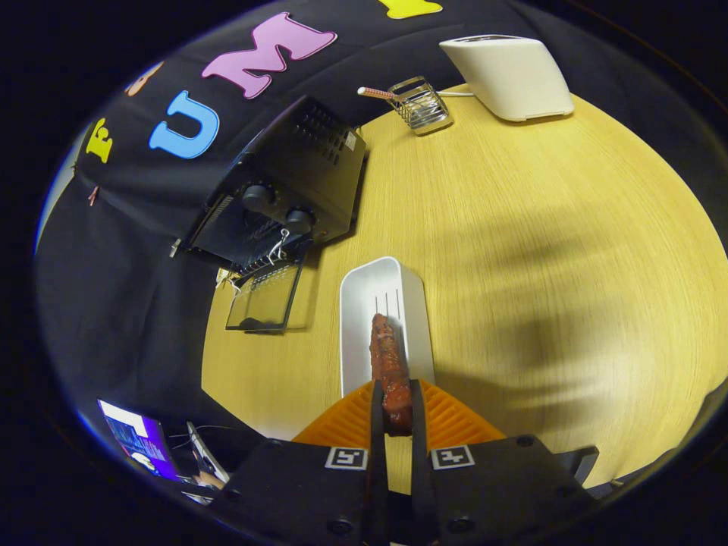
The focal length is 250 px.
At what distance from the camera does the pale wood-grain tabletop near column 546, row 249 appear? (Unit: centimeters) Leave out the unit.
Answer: 16.5
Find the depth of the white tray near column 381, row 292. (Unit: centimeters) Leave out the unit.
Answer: 25.0
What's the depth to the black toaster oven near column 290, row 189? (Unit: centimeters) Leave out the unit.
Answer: 26.0
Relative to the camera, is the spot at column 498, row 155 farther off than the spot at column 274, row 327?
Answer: No
